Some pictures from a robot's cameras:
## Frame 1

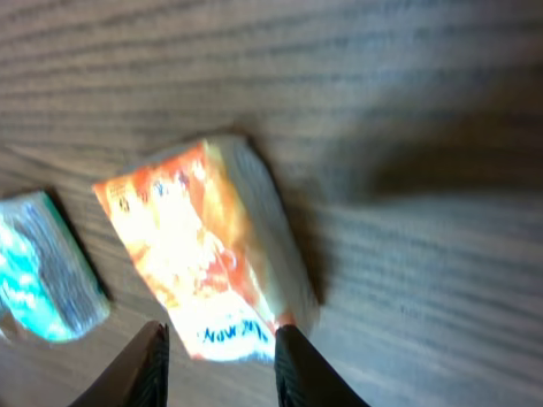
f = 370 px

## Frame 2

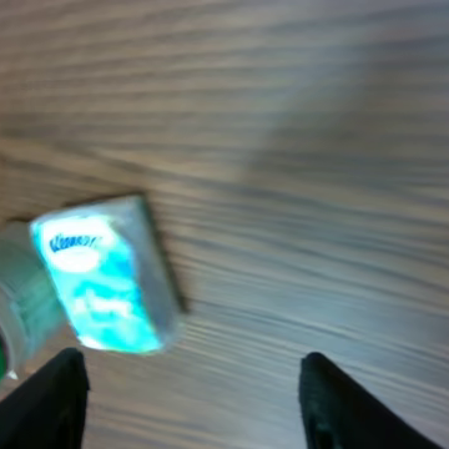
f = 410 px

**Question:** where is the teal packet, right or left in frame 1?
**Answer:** Left

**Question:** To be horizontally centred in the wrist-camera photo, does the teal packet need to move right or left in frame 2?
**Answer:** Right

